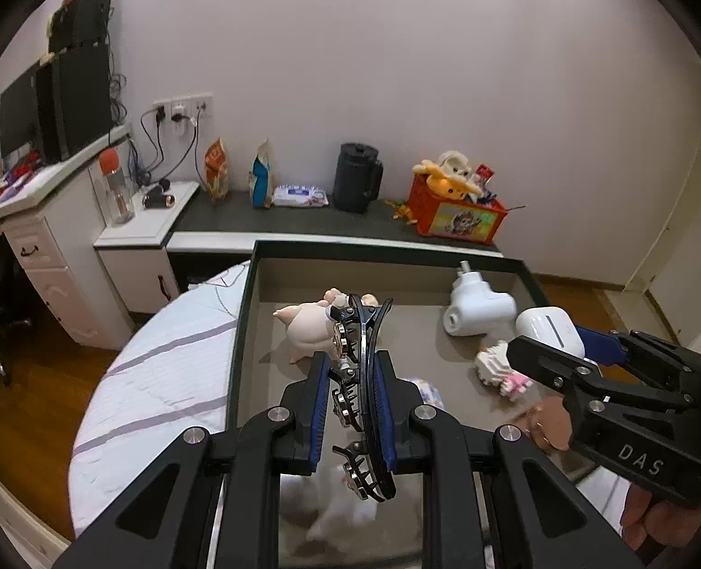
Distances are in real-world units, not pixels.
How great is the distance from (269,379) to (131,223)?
88.1 centimetres

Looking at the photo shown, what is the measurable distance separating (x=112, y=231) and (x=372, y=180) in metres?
0.897

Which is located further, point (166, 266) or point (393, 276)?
point (166, 266)

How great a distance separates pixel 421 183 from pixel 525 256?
0.939 metres

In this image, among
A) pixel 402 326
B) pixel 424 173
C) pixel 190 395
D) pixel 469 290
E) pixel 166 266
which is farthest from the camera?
pixel 424 173

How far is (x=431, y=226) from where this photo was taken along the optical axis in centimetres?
92.9

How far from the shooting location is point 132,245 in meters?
0.657

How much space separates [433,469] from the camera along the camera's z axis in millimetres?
53

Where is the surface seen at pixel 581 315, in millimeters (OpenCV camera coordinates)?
(1637, 215, 1474)

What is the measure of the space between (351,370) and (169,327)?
0.187 meters

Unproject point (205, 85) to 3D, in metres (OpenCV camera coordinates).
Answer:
(-0.493, -0.683, 0.679)

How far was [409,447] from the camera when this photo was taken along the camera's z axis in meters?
0.065

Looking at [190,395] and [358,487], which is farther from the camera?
[190,395]

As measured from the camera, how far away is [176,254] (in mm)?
736

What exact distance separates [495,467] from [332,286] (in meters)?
0.214

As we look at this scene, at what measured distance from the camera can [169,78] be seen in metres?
0.620

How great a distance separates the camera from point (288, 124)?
84.0cm

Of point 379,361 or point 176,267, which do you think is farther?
point 176,267

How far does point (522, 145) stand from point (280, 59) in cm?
101.4

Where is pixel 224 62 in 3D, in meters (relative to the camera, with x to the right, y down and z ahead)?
(-0.412, -0.735, 0.637)

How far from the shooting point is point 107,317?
72.7 centimetres

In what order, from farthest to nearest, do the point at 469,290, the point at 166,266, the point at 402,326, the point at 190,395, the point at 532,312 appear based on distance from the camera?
the point at 166,266 → the point at 402,326 → the point at 469,290 → the point at 190,395 → the point at 532,312

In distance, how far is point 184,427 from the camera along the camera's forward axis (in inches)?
6.10
